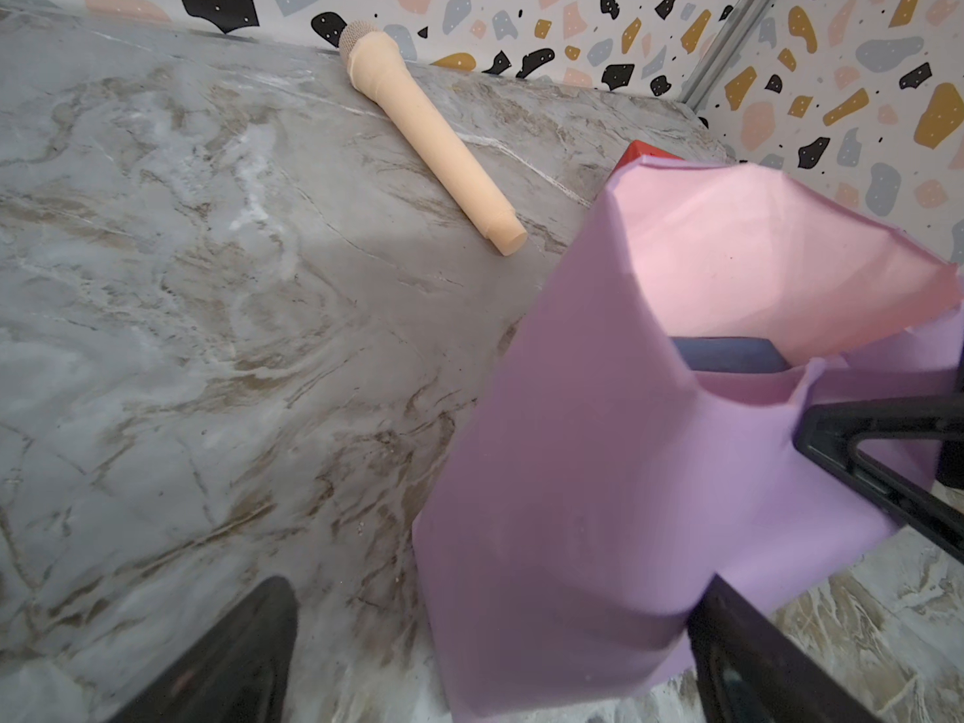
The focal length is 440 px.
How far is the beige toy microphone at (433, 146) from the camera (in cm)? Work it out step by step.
Real span ~ 23.1 cm
Edge pixels: (347, 25), (509, 254)
Apparent span = sqrt((509 - 347)**2 + (254 - 25)**2) = 281 px
Distance from the camera = focal length * real span / apparent span = 440 * 23.1 / 281 = 36.2 cm
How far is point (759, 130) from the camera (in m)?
0.670
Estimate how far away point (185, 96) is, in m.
0.318
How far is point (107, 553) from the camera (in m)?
0.173
